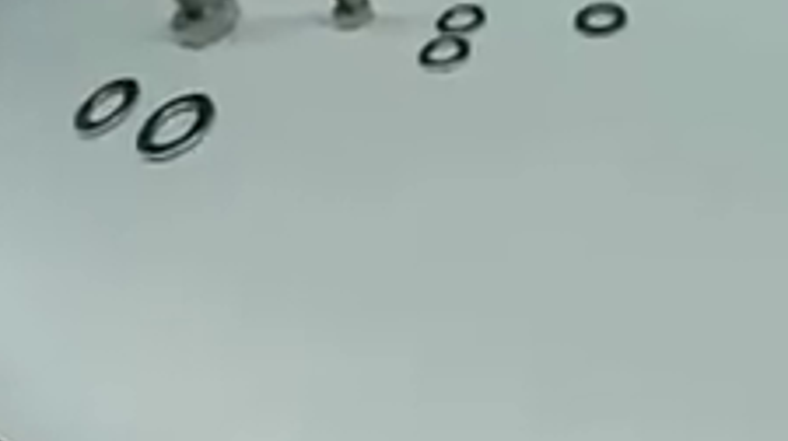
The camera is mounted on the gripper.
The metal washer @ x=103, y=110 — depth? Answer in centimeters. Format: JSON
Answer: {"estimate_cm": 31.7}
